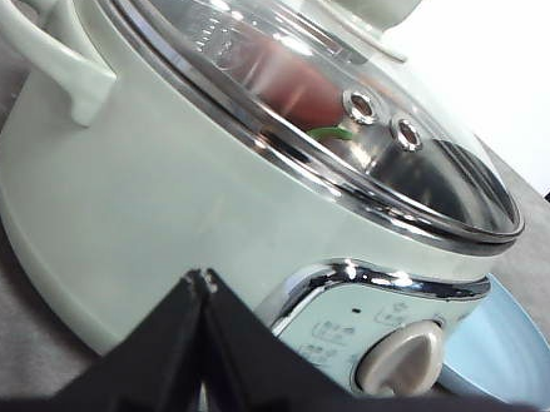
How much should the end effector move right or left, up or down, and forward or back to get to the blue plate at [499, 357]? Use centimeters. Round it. right: 23 cm, down: 22 cm, forward: 25 cm
